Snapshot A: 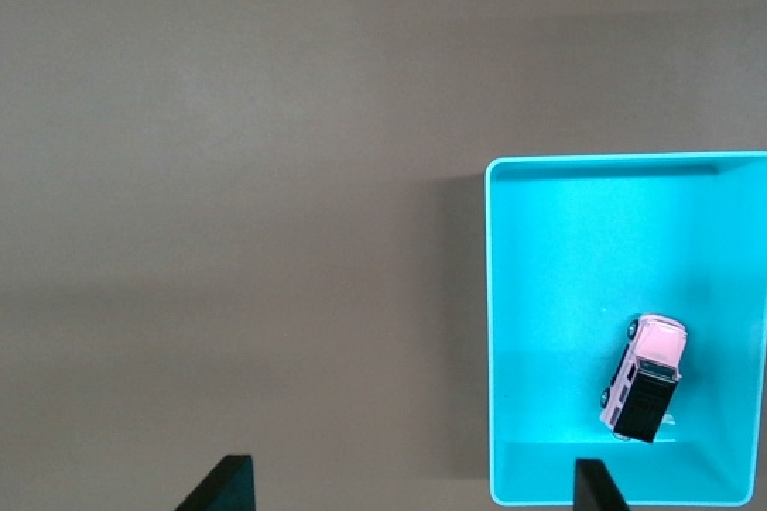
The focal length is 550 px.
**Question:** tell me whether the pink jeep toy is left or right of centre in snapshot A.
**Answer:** right

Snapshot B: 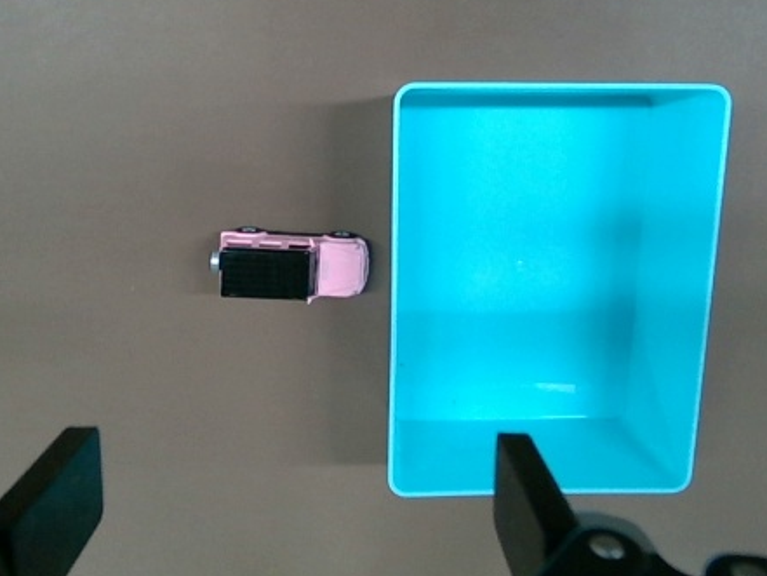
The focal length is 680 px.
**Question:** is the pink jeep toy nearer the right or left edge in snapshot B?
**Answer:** left

